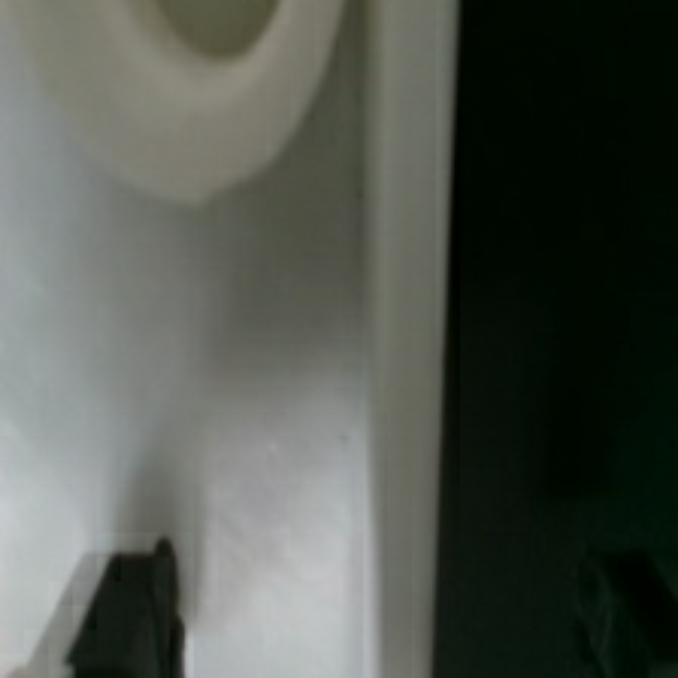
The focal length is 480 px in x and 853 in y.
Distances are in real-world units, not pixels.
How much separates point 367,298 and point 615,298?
1.88 inches

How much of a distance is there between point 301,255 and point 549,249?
0.150ft

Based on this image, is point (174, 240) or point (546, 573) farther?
point (546, 573)

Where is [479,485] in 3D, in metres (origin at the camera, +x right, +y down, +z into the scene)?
(0.028, 0.018, 0.098)

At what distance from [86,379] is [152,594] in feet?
0.091

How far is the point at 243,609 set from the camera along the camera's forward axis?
9.9 centimetres

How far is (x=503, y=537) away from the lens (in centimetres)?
10.1

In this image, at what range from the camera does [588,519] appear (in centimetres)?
10.1

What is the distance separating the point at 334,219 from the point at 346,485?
30mm

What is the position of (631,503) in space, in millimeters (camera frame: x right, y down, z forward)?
(61, 20, 101)

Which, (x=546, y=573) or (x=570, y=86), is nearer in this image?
(x=570, y=86)

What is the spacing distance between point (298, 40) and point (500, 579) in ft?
0.244

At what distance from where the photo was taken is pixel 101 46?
0.242 feet

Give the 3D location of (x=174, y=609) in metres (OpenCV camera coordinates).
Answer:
(-0.034, 0.031, 0.095)

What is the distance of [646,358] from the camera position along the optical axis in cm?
9.4

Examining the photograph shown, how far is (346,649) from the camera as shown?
4.02 inches

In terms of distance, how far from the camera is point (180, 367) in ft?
0.286

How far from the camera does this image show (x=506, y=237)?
87 mm

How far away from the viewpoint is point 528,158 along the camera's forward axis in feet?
0.278
